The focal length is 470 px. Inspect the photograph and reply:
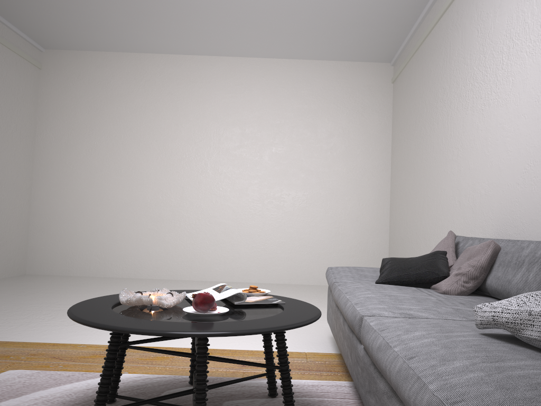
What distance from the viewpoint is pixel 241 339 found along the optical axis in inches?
127

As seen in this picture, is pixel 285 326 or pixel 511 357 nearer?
pixel 511 357

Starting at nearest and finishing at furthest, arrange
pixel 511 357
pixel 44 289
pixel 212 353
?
pixel 511 357, pixel 212 353, pixel 44 289

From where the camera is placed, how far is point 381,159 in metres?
6.67

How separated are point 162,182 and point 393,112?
11.2 ft

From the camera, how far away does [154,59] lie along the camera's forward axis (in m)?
6.73

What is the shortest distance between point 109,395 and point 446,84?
152 inches

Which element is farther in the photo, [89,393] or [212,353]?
[212,353]

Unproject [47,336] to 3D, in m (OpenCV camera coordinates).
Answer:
(-1.59, 0.88, 3.08)

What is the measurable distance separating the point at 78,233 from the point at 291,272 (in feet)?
9.99

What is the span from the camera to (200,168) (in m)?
6.65

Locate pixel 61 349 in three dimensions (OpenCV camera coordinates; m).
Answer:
(-1.33, 0.85, 2.74)

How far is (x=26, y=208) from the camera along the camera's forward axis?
6.50 m

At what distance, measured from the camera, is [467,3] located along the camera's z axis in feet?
13.0

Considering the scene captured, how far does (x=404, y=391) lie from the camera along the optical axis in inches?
43.4

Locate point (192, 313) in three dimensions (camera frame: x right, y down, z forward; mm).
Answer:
(-338, 384, 1638)

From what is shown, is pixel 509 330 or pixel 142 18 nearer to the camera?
pixel 509 330

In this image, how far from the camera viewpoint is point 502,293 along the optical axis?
2270mm

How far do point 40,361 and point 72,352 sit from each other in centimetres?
20

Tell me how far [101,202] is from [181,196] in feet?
3.72

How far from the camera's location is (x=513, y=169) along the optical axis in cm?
305

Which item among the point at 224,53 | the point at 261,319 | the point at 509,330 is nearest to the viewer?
the point at 509,330

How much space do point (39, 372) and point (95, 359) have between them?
34 cm
